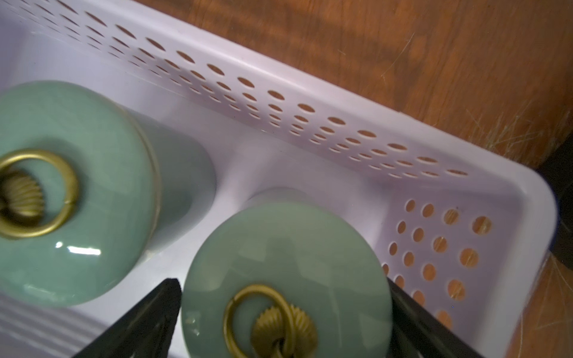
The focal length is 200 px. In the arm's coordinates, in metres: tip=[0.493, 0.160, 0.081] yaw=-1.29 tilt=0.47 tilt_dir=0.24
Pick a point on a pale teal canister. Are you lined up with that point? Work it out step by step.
Pale teal canister: pixel (144, 170)
Going straight down, the gripper lands at: (279, 291)
Gap right in the image ≈ -0.050 m
Gap up in the image ≈ 0.052 m
Image right, in the arm's axes = (cos(yaw), sin(yaw)) = (cos(-1.29), sin(-1.29)) = (0.277, -0.961)
Image up, in the arm's axes = (-sin(yaw), cos(yaw)) = (0.961, 0.277)
Move = gap right × image right + gap up × image up = -0.050 × (0.277, -0.961) + 0.052 × (0.961, 0.277) = (0.036, 0.062) m
New position = tip + move = (0.493, 0.160) + (0.036, 0.062) = (0.529, 0.222) m
Length of the move = √(0.036² + 0.062²) = 0.072 m
Lined up (within 0.02 m)? 0.072 ≥ 0.02, so no
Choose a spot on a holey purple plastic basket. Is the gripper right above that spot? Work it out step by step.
Holey purple plastic basket: pixel (452, 211)
Going straight down, the gripper lands at: (279, 291)
Gap right in the image ≈ 0.091 m
Gap up in the image ≈ 0.034 m
Image right, in the arm's axes = (cos(yaw), sin(yaw)) = (cos(-1.29), sin(-1.29)) = (0.277, -0.961)
Image up, in the arm's axes = (-sin(yaw), cos(yaw)) = (0.961, 0.277)
Move = gap right × image right + gap up × image up = 0.091 × (0.277, -0.961) + 0.034 × (0.961, 0.277) = (0.058, -0.078) m
New position = tip + move = (0.493, 0.160) + (0.058, -0.078) = (0.551, 0.082) m
Length of the move = √(0.058² + (-0.078)²) = 0.097 m
Lined up (within 0.02 m)? 0.097 ≥ 0.02, so no
